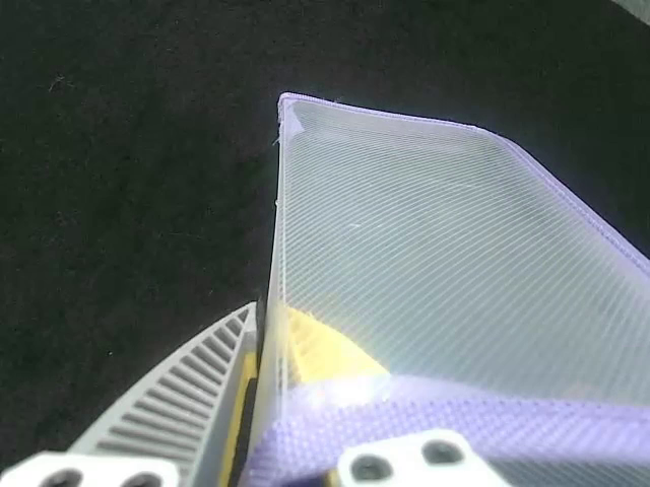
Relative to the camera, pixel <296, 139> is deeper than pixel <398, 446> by 143 millimeters.
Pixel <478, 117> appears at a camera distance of 254 millimeters.
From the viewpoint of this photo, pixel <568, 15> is 268 millimeters away.
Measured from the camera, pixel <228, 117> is 238 millimeters away.
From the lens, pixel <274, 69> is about 245 millimeters away.
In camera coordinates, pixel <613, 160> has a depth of 258 millimeters.
